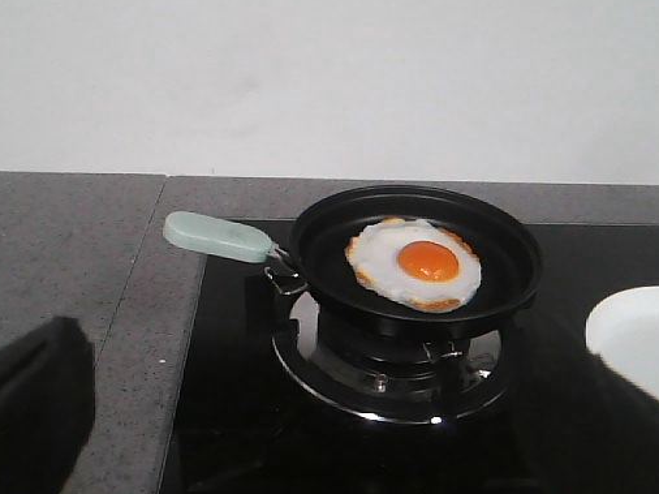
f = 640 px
distance camera the black frying pan located at 332,233
Report lengths in mm. Just the number.
463
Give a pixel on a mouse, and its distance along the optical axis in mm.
Not in view.
Need depth of the point at 430,140 from the camera. Report lengths in mm. Just the number.
687
